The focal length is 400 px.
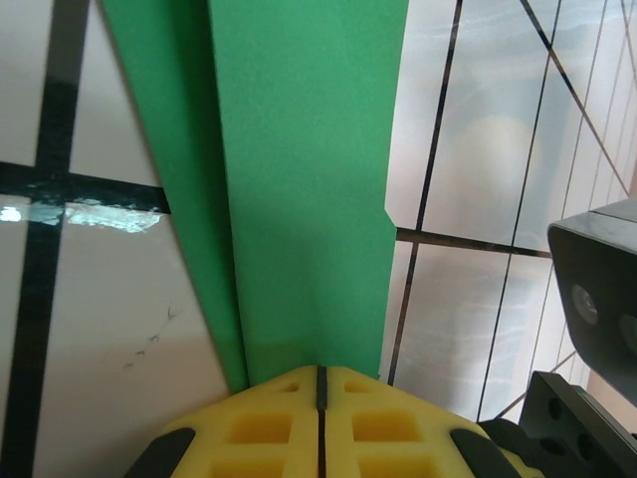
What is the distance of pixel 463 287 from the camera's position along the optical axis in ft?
0.526

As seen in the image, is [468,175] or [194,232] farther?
[468,175]

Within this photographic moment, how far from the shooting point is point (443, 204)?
134 millimetres

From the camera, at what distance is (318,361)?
9.3 centimetres

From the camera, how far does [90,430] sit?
0.197 ft

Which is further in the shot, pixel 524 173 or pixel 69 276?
pixel 524 173

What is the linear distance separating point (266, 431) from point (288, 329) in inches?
0.80

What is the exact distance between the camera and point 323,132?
0.079 meters

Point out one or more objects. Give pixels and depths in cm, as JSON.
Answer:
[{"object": "folded paper", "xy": [299, 179], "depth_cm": 7.7}]

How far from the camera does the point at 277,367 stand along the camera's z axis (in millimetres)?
84

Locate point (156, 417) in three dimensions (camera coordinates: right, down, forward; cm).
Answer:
(-2.8, 3.1, 6.8)

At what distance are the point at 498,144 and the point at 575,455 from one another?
11.4 cm

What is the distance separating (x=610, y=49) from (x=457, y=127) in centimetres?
26.1

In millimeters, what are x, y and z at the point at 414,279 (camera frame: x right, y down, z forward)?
(32, 12, 128)

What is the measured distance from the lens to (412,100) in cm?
11.0

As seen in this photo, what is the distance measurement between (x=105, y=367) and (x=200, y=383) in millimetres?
19

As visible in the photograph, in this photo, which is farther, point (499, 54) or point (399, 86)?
point (499, 54)

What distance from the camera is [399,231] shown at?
11.7 cm
